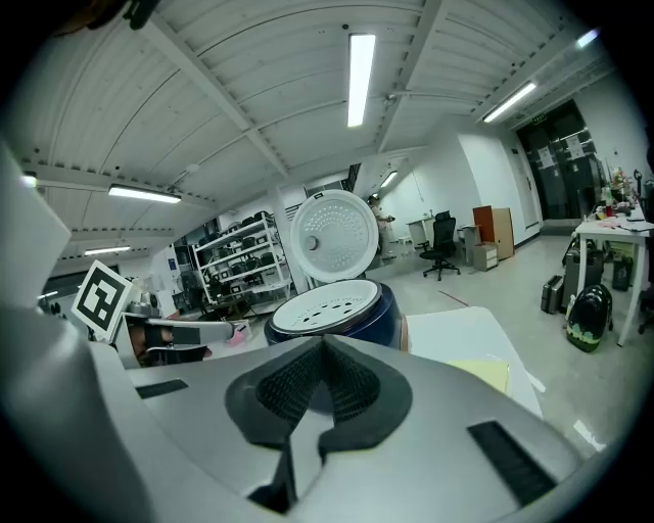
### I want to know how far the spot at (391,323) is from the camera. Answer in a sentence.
The estimated depth of the spot at (391,323) from the camera is 0.22 m.

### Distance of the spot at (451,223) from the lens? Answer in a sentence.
The spot at (451,223) lies at roughly 2.21 m from the camera.

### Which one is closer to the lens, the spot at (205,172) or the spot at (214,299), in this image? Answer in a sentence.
Out of the spot at (205,172) and the spot at (214,299), closest to the camera is the spot at (205,172).

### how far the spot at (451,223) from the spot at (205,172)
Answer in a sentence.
Taking depth into account, the spot at (451,223) and the spot at (205,172) are 4.33 m apart.

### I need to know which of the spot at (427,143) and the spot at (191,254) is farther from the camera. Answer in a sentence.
Between the spot at (427,143) and the spot at (191,254), the greater distance from the camera belongs to the spot at (191,254).

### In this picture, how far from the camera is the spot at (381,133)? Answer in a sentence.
The distance from the camera to the spot at (381,133) is 2.30 m.

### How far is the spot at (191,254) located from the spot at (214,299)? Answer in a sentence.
distance from the spot at (191,254) to the spot at (214,299) is roughly 3.02 m

